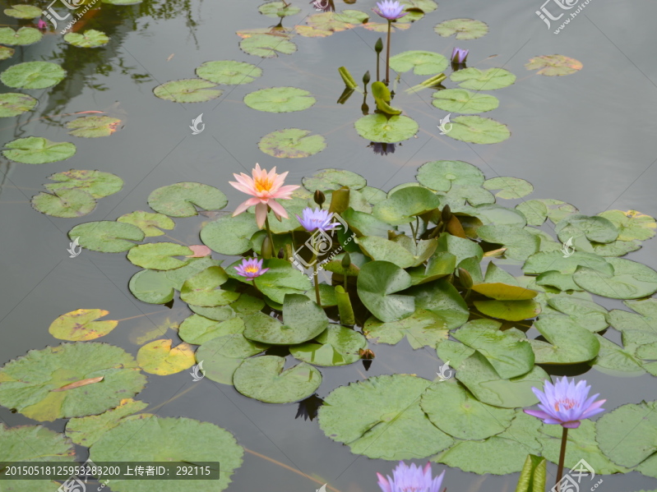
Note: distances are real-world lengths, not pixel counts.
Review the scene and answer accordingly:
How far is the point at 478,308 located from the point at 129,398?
48.1 inches

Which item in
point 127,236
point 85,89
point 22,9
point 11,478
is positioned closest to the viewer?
point 11,478

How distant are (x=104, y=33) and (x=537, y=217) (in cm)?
305

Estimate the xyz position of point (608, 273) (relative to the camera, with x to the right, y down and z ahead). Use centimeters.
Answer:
(106, 10, 236)

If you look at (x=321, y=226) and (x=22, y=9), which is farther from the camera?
(x=22, y=9)

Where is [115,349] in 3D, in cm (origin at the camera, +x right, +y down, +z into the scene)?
(-70, 34, 205)

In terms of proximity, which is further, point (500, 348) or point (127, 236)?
point (127, 236)

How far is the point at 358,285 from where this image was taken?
2.23m

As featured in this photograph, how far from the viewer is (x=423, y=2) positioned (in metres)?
4.50

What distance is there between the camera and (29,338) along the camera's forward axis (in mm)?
2099

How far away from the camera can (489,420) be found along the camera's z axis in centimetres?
183

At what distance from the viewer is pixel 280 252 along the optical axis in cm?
237

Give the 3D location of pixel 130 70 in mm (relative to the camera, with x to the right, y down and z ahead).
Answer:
(-1192, -1058, 3732)

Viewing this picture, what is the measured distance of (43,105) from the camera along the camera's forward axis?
3410mm

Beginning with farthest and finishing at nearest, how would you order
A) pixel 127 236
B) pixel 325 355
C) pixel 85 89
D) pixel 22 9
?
pixel 22 9, pixel 85 89, pixel 127 236, pixel 325 355

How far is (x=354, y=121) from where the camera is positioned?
3.32 metres

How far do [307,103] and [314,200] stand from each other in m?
1.15

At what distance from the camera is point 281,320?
2.21m

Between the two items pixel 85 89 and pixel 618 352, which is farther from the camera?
pixel 85 89

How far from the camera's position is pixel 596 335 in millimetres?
2101

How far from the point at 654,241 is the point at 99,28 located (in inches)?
141

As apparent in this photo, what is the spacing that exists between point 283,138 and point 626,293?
1.72 meters

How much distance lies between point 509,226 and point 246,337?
1199mm
